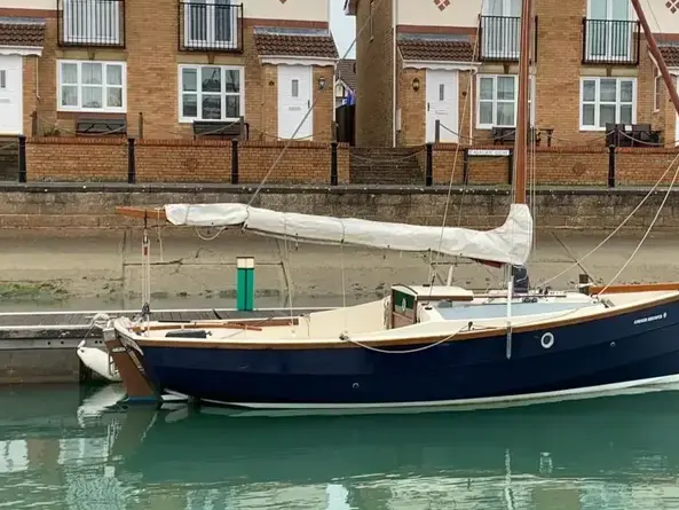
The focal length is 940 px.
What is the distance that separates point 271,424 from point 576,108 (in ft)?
60.7

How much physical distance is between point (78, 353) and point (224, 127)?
13067 mm

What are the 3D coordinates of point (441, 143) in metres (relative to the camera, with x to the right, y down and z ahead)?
(2.49, -2.71, 22.99)

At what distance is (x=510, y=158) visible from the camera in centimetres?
2272

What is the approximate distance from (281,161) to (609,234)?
7405 mm

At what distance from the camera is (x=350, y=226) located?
11.9 metres

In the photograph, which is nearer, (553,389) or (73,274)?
(553,389)

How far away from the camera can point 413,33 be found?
26.2m

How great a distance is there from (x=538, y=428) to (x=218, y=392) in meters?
4.00

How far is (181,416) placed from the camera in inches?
468

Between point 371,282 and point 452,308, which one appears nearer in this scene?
point 452,308

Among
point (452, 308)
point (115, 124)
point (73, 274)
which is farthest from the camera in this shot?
point (115, 124)

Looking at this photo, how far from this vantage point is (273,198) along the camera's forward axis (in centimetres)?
1947

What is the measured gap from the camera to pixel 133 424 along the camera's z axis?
38.2 feet

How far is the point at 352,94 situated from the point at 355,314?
2960cm

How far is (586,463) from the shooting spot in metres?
10.3

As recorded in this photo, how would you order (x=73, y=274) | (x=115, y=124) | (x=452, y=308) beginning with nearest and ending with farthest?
1. (x=452, y=308)
2. (x=73, y=274)
3. (x=115, y=124)

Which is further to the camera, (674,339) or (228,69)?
(228,69)

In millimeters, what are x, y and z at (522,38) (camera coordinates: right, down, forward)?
(2501, -2955, 12864)

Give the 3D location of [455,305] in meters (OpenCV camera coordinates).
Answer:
(1.49, 0.65, 12.12)

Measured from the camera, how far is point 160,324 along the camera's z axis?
40.7ft

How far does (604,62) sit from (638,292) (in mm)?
15710

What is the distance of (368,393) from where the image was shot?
11.9m
